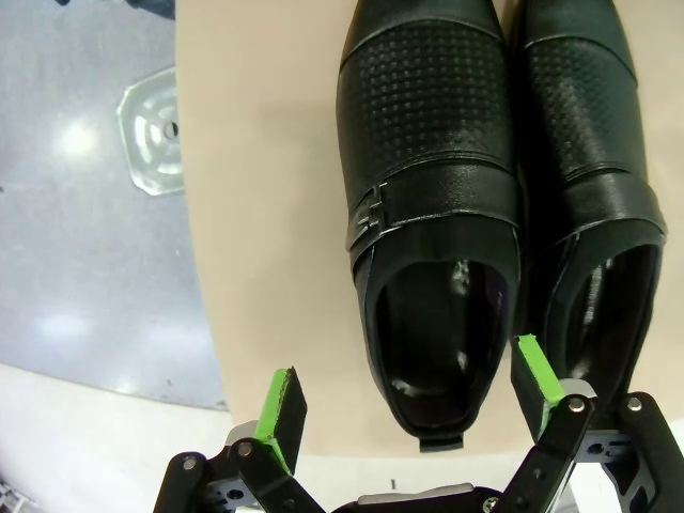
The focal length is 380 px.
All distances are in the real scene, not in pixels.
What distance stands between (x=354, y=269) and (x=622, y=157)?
0.142 m

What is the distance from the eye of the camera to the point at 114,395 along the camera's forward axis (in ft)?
5.102

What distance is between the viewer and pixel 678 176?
7.73 inches

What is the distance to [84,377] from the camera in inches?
61.34

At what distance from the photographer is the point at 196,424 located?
155.7 centimetres

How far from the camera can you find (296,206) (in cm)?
23.2

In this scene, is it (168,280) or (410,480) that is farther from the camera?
(410,480)

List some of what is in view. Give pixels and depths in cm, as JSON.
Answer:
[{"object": "buckled shoe", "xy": [428, 204], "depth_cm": 14.5}]

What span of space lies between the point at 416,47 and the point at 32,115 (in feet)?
5.405

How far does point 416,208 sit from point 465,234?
0.022 metres

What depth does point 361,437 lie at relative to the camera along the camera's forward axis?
0.303 metres

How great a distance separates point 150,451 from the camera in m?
1.685

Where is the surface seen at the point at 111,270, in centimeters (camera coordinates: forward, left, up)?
(130.0, 91.9, 1.7)

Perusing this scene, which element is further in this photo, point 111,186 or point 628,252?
point 111,186

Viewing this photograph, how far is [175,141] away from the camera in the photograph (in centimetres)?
70.6

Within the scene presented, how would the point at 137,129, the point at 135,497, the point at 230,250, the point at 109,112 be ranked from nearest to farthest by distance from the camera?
the point at 230,250
the point at 137,129
the point at 109,112
the point at 135,497

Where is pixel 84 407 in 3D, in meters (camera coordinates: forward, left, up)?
(1.623, 1.397, -0.699)

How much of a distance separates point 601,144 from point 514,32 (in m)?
0.082
